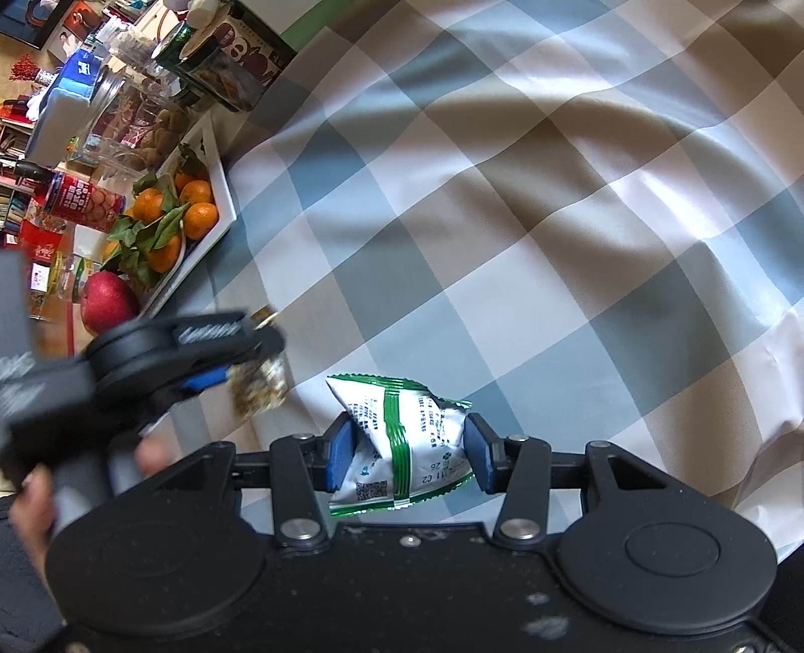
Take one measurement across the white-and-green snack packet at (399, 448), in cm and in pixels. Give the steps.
Real span ≈ 4.9 cm
Endpoints: (398, 378), (401, 507)
Span in the image = √((401 - 398)² + (507 - 378)²) = 129 px
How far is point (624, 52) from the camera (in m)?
0.19
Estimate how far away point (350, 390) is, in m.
0.13
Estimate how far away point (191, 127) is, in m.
0.41
